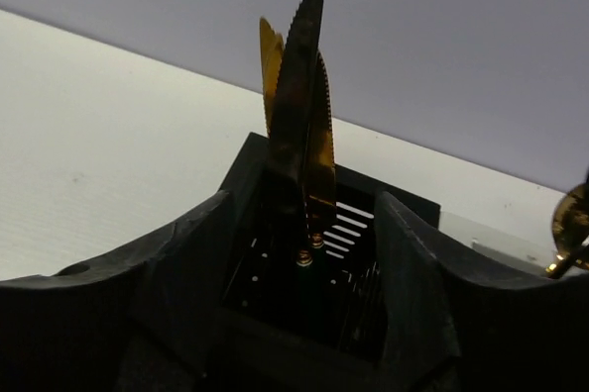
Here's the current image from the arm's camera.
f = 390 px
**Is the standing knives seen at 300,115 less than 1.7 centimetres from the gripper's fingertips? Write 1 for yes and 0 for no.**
0

